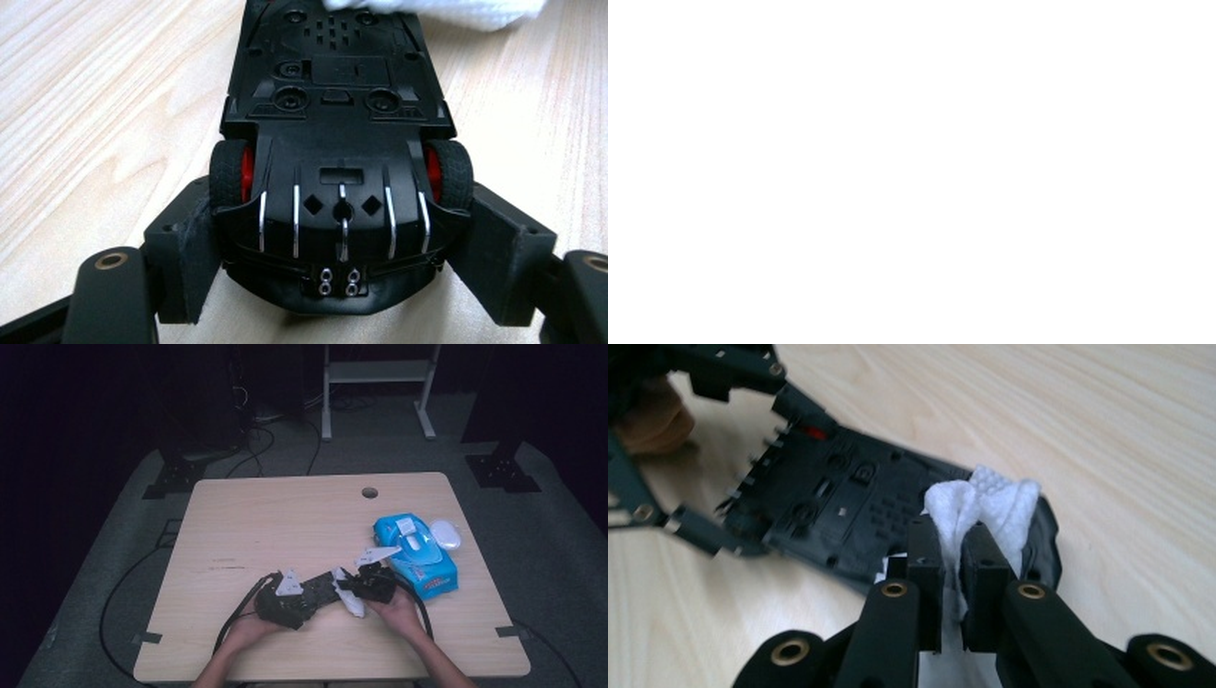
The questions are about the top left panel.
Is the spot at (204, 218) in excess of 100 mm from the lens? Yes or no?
No.
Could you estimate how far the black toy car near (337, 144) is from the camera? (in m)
Approximately 0.076 m.
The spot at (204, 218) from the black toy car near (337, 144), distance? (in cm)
Approximately 3.6 cm.
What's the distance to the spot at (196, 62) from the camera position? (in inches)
About 6.1 in.
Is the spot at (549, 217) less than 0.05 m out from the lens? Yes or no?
No.
